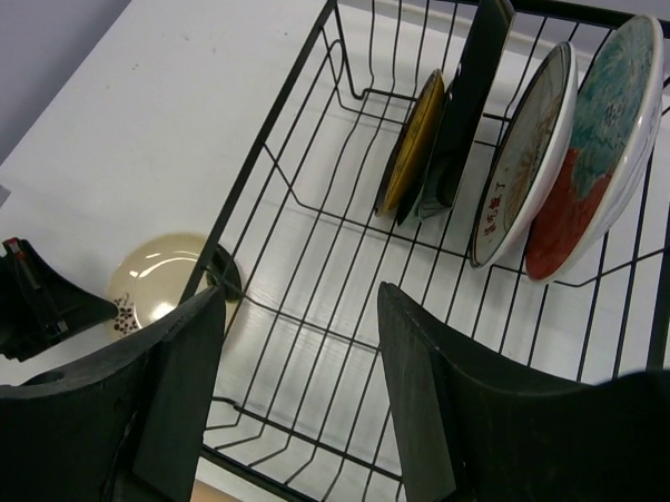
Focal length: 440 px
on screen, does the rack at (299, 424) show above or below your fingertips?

Below.

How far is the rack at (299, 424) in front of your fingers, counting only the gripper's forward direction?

5.2 centimeters forward.

